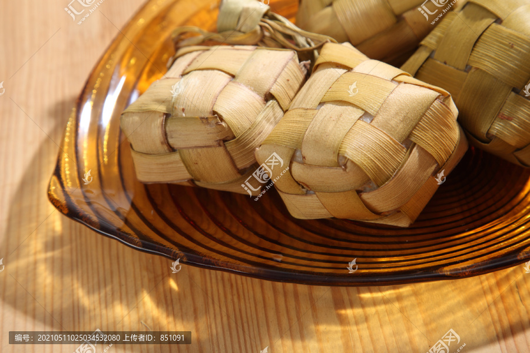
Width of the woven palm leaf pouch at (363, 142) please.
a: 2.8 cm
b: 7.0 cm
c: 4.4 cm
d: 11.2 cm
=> b: 7.0 cm
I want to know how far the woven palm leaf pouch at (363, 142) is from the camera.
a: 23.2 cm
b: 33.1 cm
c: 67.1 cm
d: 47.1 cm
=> a: 23.2 cm
